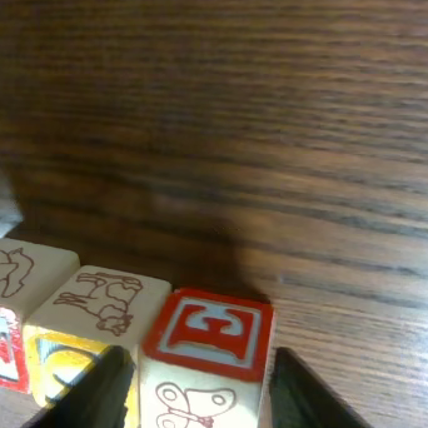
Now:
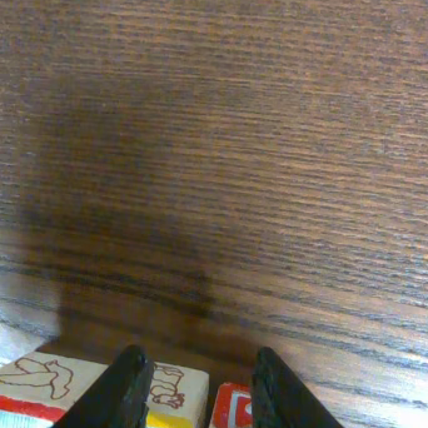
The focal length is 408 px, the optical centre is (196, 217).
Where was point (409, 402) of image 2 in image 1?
[395, 269]
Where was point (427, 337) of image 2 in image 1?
[420, 198]
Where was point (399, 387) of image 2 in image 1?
[384, 254]
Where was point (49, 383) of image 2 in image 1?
[5, 277]
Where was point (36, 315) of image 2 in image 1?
out of view
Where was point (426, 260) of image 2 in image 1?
[425, 101]
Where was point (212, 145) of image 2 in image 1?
out of view
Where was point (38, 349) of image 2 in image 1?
[6, 235]
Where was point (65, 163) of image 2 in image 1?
out of view
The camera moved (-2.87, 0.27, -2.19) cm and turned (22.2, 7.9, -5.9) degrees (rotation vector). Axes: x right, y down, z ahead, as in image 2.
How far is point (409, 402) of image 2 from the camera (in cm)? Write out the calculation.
Same point in image 1: (395, 269)
Lens distortion: small
With the camera's turn undone = (395, 269) rotated by (-22.2, -7.9, 5.9) degrees = (336, 459)
Shift in x = 336 - 409 = -73 px
Pixels from centre = 336 - 196 = 140 px
Depth = (focal length * move right - pixels from centre * move ahead) / shift = (408 * (-2.87) - 140 * (-2.19)) / (-73) = (-1170.96 - (-306.6)) / (-73) = -864.36 / (-73) = 11.8 cm
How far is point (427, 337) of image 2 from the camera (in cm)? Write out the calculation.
Same point in image 1: (420, 198)
Lens distortion: small
With the camera's turn undone = (420, 198) rotated by (-22.2, -7.9, 5.9) degrees = (356, 379)
Shift in x = 356 - 427 = -71 px
Pixels from centre = 356 - 196 = 160 px
Depth = (focal length * move right - pixels from centre * move ahead) / shift = (408 * (-2.87) - 160 * (-2.19)) / (-71) = (-1170.96 - (-350.4)) / (-71) = -820.56 / (-71) = 11.6 cm
